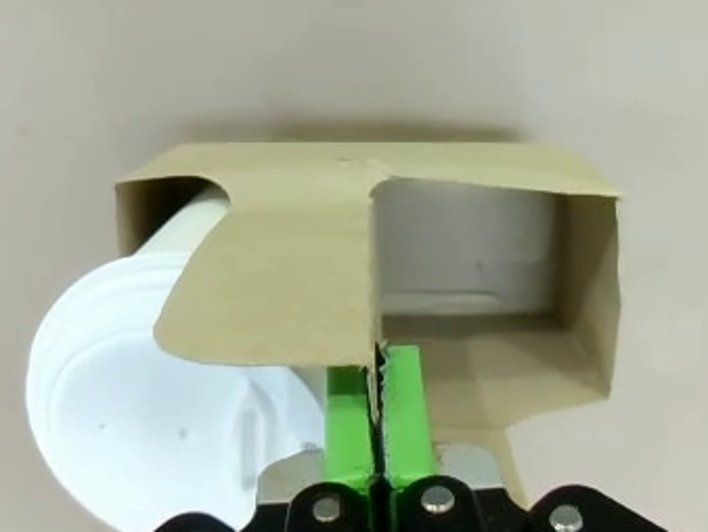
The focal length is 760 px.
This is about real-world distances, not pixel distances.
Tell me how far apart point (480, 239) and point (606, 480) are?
0.172 metres

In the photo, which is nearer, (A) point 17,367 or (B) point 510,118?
(B) point 510,118

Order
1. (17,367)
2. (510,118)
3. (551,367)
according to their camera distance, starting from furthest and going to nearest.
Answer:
(17,367)
(510,118)
(551,367)

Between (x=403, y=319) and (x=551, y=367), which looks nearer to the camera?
(x=551, y=367)

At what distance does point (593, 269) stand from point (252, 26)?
208 mm

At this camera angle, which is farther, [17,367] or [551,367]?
[17,367]

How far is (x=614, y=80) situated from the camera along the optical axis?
37.7cm

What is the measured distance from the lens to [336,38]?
0.376 m

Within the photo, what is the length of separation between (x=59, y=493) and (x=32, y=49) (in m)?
0.270

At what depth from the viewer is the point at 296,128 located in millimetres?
388

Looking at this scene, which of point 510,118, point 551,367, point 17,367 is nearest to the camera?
point 551,367

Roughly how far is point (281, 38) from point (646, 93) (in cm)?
19.5

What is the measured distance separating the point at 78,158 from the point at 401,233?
0.590 ft

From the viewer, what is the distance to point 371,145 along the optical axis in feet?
1.146

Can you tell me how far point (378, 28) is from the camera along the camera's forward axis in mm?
374

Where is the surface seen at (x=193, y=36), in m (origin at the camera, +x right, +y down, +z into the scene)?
(-0.083, -0.119, 0.377)

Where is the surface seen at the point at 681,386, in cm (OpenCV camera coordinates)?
(19.3, 7.3, 41.7)

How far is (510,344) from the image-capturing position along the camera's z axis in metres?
0.365

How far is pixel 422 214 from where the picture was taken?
15.51 inches

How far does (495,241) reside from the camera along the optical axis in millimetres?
395

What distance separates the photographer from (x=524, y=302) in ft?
1.315

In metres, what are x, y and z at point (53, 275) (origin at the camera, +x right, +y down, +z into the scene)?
(-0.170, 0.007, 0.410)

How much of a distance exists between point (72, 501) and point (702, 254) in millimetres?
406
